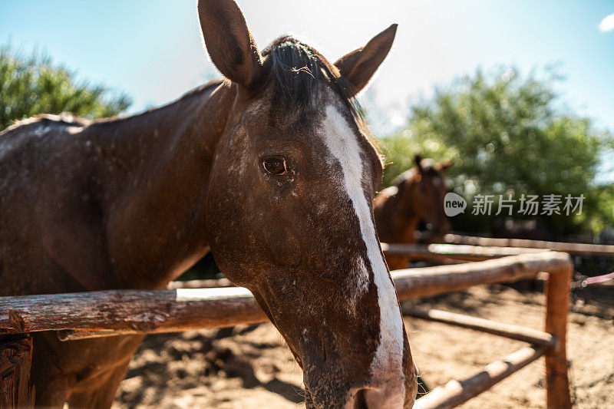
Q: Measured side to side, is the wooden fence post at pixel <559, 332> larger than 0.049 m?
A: yes
